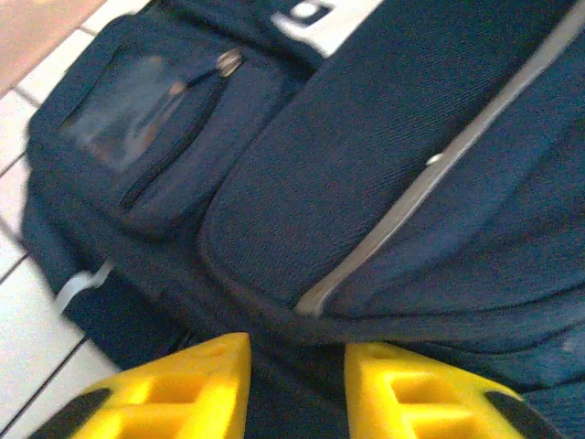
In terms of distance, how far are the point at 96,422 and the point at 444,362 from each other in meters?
0.065

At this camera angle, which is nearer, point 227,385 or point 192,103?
point 227,385

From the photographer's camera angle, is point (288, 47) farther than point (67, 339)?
No

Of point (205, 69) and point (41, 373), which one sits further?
point (41, 373)

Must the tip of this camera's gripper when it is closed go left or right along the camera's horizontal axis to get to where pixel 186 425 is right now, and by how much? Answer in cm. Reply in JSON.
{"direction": "left", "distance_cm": 1.8}

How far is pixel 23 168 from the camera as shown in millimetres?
335

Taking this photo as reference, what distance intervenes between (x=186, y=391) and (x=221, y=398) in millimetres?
14

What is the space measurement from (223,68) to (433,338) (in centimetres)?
18.6

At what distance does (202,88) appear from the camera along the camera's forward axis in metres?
0.206

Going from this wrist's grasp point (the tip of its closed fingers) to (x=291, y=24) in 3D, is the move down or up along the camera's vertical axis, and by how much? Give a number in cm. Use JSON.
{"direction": "up", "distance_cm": 14.9}

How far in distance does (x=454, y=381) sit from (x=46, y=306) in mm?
293

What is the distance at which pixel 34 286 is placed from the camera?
0.276 metres

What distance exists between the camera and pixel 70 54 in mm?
394

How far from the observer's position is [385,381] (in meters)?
0.067

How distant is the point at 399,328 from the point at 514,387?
2.5cm

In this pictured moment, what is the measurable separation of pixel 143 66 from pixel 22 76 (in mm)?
273

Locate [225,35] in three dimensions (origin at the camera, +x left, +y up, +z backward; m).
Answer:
(0.042, 0.119, -0.229)

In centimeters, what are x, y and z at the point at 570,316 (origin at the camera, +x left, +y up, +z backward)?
(-5.2, -1.8, -6.6)

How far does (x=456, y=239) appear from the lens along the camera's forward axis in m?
0.084

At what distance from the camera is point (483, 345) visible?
0.234 ft

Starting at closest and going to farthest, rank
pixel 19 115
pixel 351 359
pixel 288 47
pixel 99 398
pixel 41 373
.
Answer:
pixel 99 398 < pixel 351 359 < pixel 288 47 < pixel 41 373 < pixel 19 115

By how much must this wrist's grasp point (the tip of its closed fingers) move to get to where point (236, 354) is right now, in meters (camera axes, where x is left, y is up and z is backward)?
(0.013, 0.006, 0.016)

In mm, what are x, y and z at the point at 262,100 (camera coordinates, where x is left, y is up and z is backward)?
(14, 62, -186)

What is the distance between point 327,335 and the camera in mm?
84

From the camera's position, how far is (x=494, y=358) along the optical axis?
0.070 metres

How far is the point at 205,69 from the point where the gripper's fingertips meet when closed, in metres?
0.177

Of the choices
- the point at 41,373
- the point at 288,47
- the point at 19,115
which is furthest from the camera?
the point at 19,115
